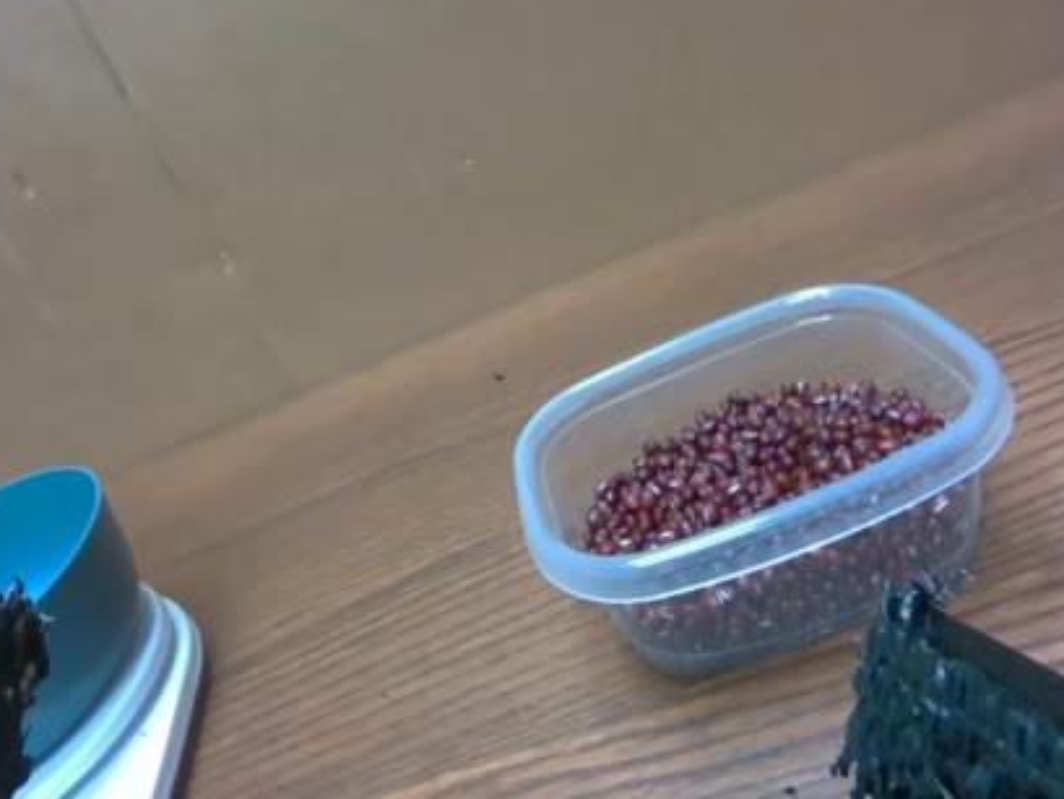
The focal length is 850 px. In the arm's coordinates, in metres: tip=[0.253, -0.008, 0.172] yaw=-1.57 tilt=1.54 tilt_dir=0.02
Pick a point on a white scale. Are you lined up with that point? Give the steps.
White scale: at (115, 758)
Where the gripper would land, going straight down: below the picture
Error right in the picture ≈ -0.227 m
Error up in the picture ≈ 0.158 m
Picture right, in the arm's axes = (cos(yaw), sin(yaw)) = (cos(-1.57), sin(-1.57)) = (0.001, -1.000)
Picture up, in the arm's axes = (-sin(yaw), cos(yaw)) = (1.000, 0.001)
Move = error right · picture right + error up · picture up = -0.227 · (0.001, -1.000) + 0.158 · (1.000, 0.001) = (0.158, 0.227) m
New position = tip + move = (0.253, -0.008) + (0.158, 0.227) = (0.411, 0.219) m
Distance to move = √(0.158² + 0.227²) = 0.277 m
Lined up (within 0.02 m)? 0.277 ≥ 0.02, so no
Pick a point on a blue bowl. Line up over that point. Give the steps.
Blue bowl: at (40, 534)
Where the gripper would land, going straight down: below the picture
Error right in the picture ≈ -0.286 m
Error up in the picture ≈ 0.268 m
Picture right, in the arm's axes = (cos(yaw), sin(yaw)) = (cos(-1.57), sin(-1.57)) = (0.001, -1.000)
Picture up, in the arm's axes = (-sin(yaw), cos(yaw)) = (1.000, 0.001)
Move = error right · picture right + error up · picture up = -0.286 · (0.001, -1.000) + 0.268 · (1.000, 0.001) = (0.268, 0.286) m
New position = tip + move = (0.253, -0.008) + (0.268, 0.286) = (0.521, 0.278) m
Distance to move = √(0.268² + 0.286²) = 0.392 m
Lined up already (within 0.02 m)? 0.392 ≥ 0.02, so no
